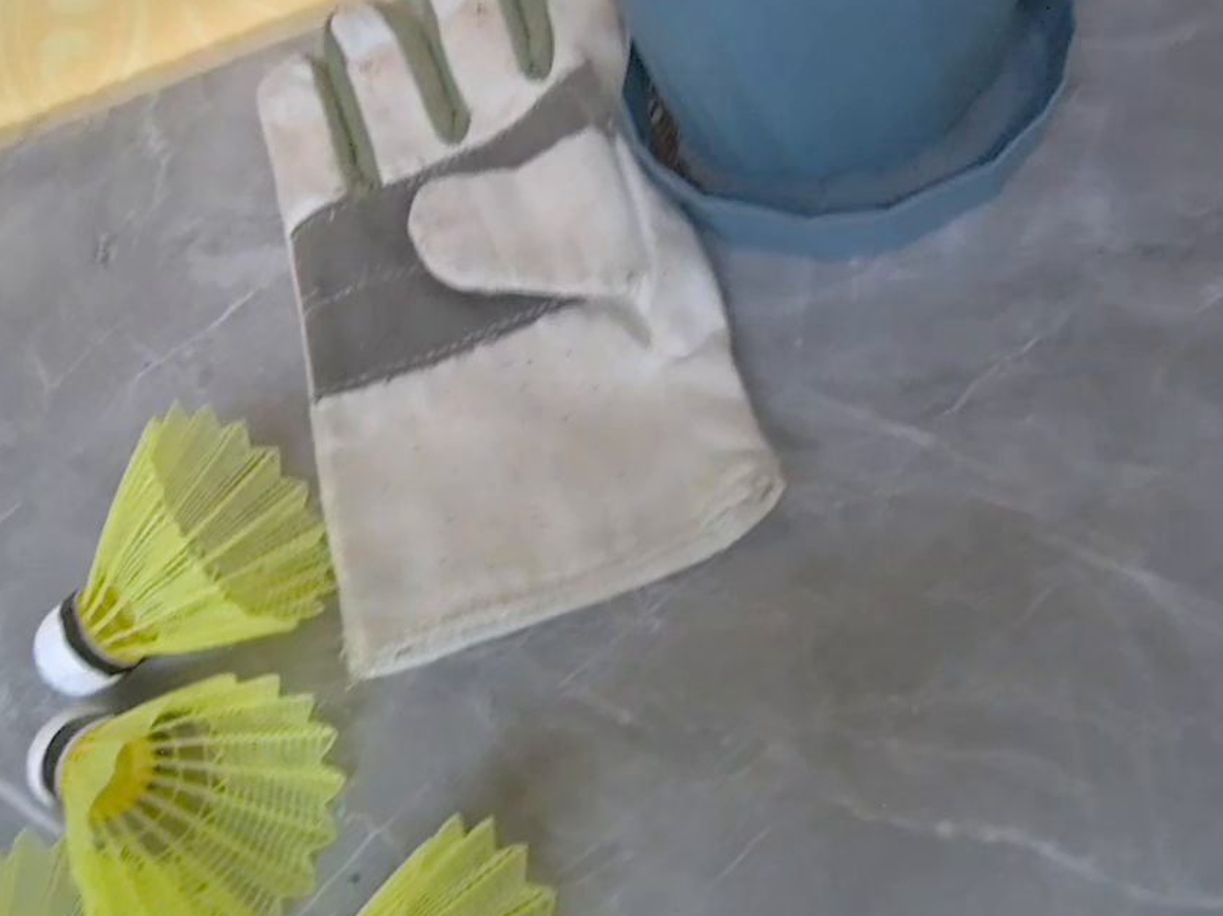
To get to the neon yellow-green plastic shuttlecock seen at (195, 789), what vertical direction in the photo does the white work glove need to move in? -> down
Is a finger opening of 30 cm too small for the white work glove? -> no
Which direction, right or left, would a robot push the white work glove to get it to the neon yellow-green plastic shuttlecock? -> left
